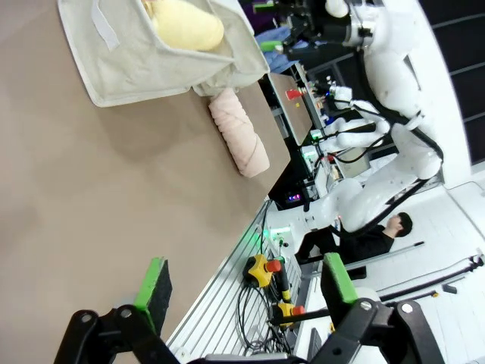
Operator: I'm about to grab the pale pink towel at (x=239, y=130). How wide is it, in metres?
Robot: Roughly 0.075 metres.
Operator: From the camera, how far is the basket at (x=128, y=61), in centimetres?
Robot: Looks like 30.0 centimetres.
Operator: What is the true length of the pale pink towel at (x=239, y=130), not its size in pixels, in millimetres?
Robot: Maybe 209 millimetres.
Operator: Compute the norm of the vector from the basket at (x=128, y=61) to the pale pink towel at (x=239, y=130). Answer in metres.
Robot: Just about 0.352 metres.
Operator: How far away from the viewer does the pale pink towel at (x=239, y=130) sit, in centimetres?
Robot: I'd say 62.4 centimetres.
